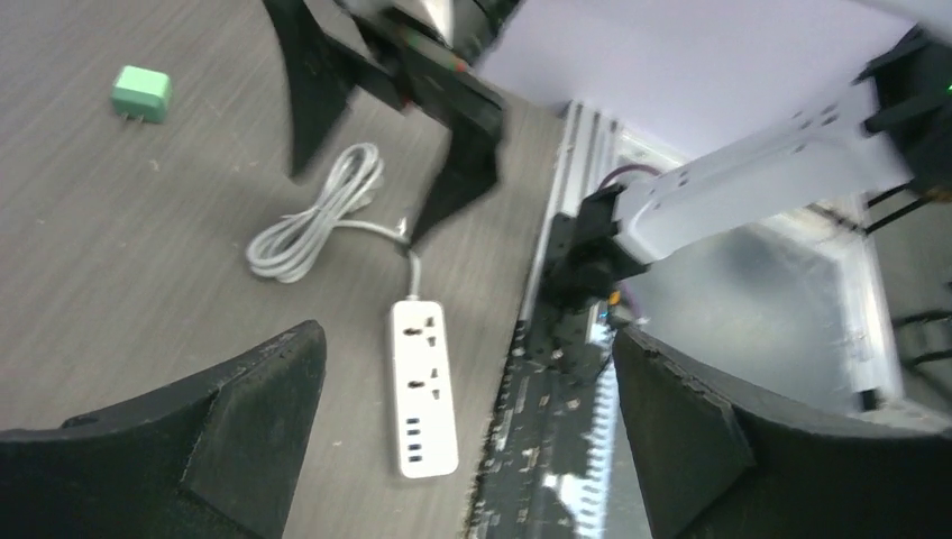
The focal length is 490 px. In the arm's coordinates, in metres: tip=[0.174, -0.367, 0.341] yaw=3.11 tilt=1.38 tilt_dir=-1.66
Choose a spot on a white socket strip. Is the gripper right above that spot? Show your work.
White socket strip: at (428, 449)
Where the gripper would land: (356, 462)
Error right in the image: about 0.057 m
Error up in the image: about 0.009 m
Image right, in the arm's axes = (cos(yaw), sin(yaw)) = (cos(3.11), sin(3.11)) = (-1.000, 0.032)
Image up, in the arm's axes = (-sin(yaw), cos(yaw)) = (-0.032, -1.000)
Move = error right * image right + error up * image up = 0.057 * (-1.000, 0.032) + 0.009 * (-0.032, -1.000) = (-0.057, -0.007) m
Goal = tip + move = (0.174, -0.367) + (-0.057, -0.007) = (0.117, -0.374) m
Distance to move = sqrt((-0.057)^2 + (-0.007)^2) = 0.057 m
Lined up (within 0.02 m)? 0.057 >= 0.02, so no
